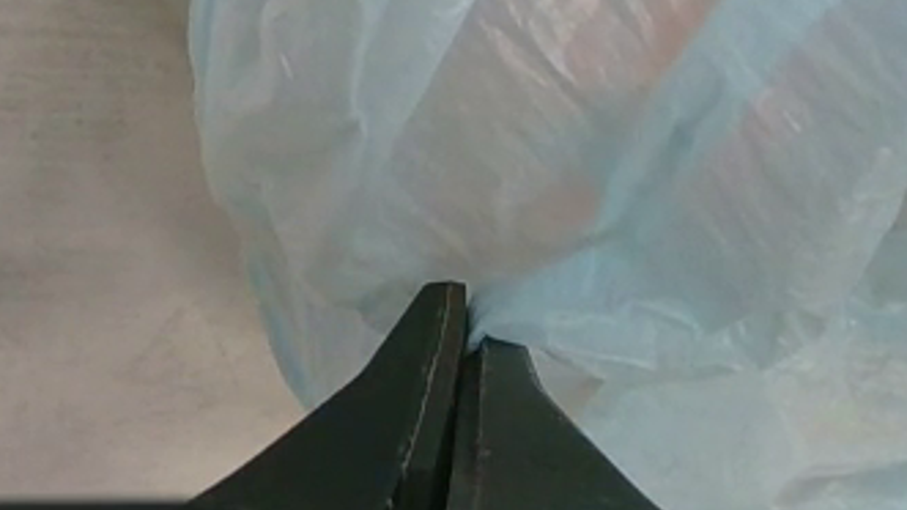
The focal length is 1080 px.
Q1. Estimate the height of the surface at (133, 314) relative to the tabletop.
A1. 0.0 centimetres

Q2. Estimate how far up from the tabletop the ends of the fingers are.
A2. 8.9 centimetres

